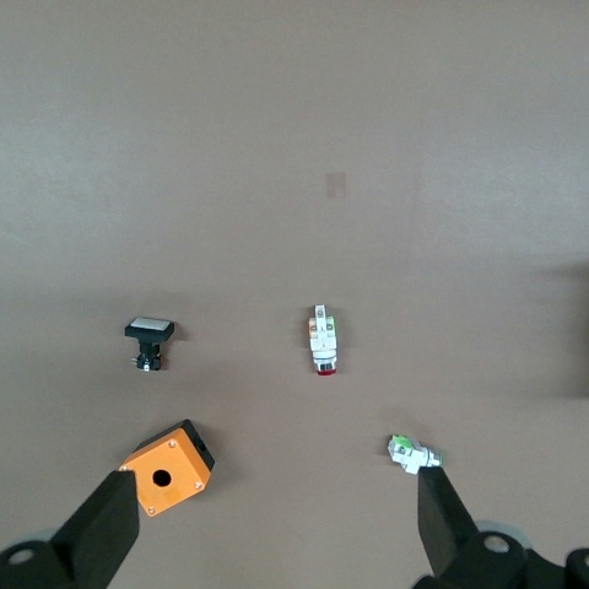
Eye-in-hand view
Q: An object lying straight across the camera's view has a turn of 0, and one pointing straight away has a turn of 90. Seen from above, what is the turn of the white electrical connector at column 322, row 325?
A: 84 degrees.
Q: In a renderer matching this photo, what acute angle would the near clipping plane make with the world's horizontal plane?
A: 8 degrees.
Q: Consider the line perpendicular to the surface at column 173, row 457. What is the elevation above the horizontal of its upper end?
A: 86 degrees.
